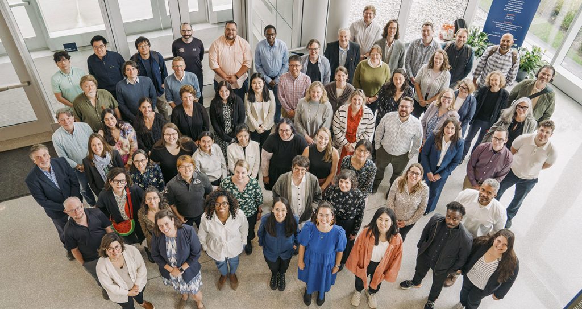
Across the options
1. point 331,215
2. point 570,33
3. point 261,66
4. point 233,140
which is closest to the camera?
point 331,215

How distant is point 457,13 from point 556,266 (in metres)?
6.00

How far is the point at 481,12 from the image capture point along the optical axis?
31.4ft

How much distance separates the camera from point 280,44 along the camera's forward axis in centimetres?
650

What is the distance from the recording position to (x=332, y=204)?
4.46m

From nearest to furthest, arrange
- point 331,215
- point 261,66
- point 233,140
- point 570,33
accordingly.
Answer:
point 331,215 → point 233,140 → point 261,66 → point 570,33

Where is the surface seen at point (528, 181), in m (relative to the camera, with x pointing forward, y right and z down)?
(5.28, 2.99, 0.34)

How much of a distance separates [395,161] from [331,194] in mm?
1594

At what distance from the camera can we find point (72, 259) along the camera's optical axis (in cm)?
504

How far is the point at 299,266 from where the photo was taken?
4359 millimetres

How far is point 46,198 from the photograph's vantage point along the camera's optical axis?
456 cm

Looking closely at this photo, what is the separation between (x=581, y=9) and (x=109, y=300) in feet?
31.3

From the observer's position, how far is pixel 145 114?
523cm

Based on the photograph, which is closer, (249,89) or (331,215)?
(331,215)

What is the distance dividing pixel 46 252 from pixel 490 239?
5.03 meters

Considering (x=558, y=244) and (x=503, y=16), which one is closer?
(x=558, y=244)

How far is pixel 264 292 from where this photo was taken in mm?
4793

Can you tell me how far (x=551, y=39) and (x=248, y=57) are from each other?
7023 millimetres

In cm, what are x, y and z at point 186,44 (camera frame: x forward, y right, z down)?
(639, -160, -167)

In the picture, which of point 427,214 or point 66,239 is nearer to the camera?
point 66,239

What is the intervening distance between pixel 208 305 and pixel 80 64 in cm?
445

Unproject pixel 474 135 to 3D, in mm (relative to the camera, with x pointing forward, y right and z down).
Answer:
(6465, 2825, -298)

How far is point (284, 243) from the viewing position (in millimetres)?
4359
